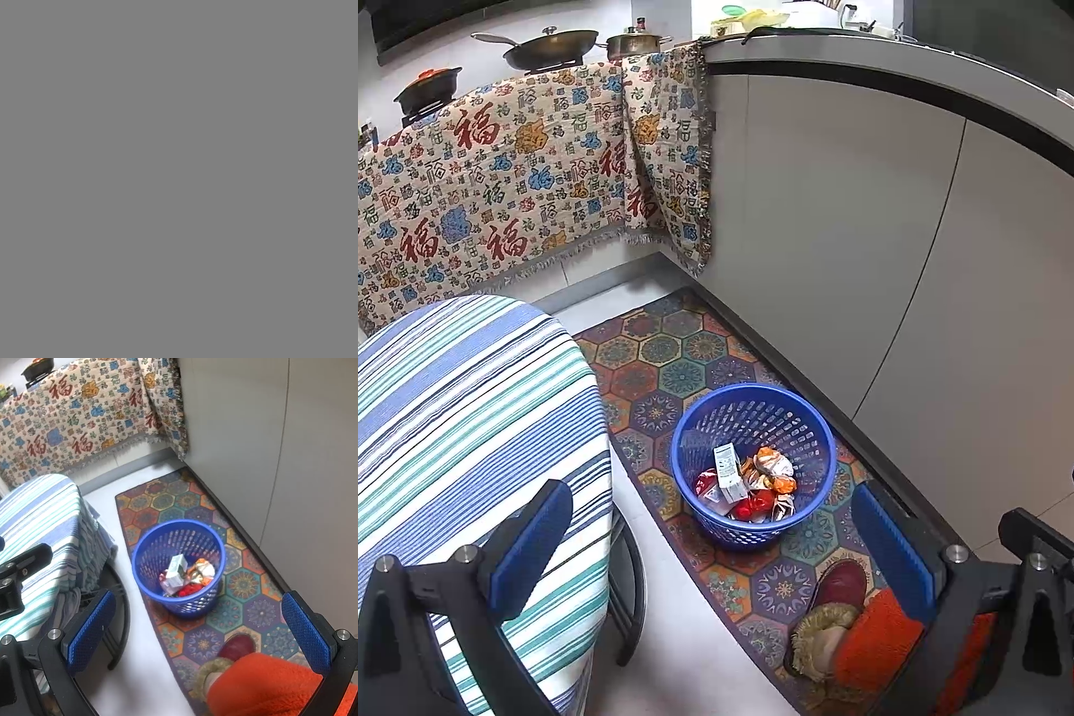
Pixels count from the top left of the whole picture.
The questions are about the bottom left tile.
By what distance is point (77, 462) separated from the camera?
38.03 inches

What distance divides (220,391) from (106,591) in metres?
0.552

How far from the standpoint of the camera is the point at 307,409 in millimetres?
224

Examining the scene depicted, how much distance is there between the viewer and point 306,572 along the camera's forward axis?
42.9 cm

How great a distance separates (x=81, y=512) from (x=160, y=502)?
63.6 cm

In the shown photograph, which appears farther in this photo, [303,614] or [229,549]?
[229,549]

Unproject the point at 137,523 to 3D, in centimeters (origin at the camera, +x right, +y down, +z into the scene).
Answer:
(-20.2, -6.8, 95.6)

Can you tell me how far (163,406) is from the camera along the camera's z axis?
735mm

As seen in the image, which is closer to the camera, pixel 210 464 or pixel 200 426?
pixel 200 426

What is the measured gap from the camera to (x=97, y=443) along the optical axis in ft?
3.083

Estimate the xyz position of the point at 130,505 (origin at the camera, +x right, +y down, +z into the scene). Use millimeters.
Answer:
(-263, -172, 1046)

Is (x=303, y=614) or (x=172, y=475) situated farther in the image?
(x=172, y=475)

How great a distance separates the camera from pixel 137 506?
1026mm

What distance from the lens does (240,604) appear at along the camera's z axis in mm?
643

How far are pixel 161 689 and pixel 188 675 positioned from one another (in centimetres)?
11.1

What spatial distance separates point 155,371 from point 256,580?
0.975m

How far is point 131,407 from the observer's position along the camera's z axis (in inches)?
33.86
